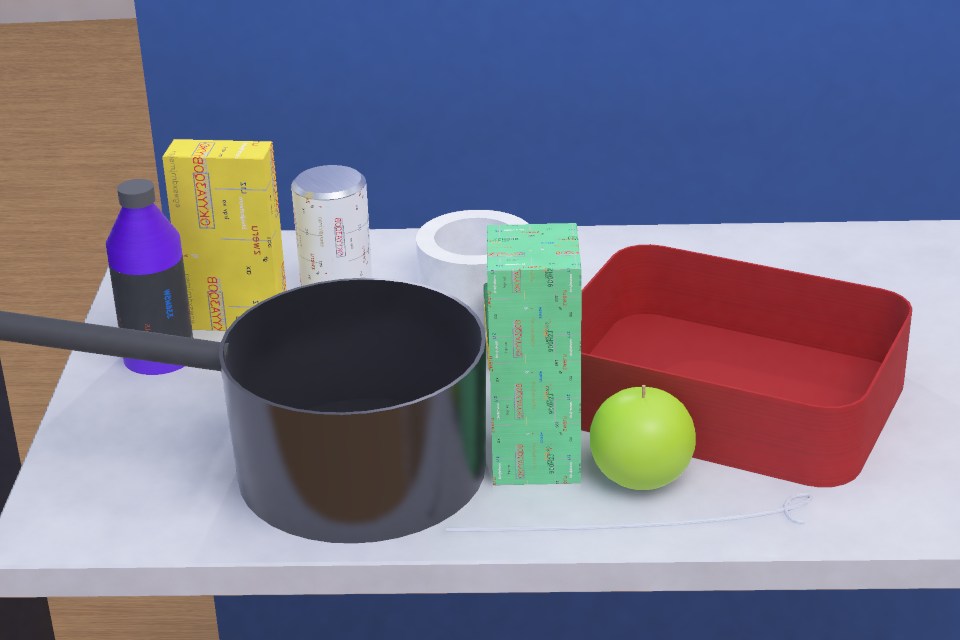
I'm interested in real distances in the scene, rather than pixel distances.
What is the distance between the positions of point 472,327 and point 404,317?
8.0 cm

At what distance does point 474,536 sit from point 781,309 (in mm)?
376

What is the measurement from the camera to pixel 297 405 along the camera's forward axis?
1.41 meters

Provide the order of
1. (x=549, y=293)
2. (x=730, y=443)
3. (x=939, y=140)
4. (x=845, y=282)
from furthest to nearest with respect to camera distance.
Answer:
(x=939, y=140), (x=845, y=282), (x=730, y=443), (x=549, y=293)

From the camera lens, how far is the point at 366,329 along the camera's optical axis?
1393 millimetres

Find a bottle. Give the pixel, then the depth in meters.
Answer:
(147,271), 1.424 meters

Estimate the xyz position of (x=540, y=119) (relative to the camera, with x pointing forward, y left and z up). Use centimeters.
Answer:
(188.2, -6.6, 22.0)

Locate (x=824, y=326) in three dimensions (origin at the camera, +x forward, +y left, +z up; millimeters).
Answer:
(1463, -294, -6)

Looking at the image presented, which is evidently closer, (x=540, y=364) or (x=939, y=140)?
(x=540, y=364)

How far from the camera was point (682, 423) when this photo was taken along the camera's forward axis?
127.8 centimetres

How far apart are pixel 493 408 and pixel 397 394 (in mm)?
156

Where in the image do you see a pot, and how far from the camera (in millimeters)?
(333,371), 1407 millimeters

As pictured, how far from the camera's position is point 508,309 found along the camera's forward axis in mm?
1241

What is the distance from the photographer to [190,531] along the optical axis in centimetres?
127.9

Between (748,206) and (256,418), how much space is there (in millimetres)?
861

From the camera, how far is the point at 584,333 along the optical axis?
4.778 ft

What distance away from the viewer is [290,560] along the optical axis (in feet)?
4.09

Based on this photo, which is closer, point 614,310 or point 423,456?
point 423,456

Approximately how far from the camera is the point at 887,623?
2229 millimetres
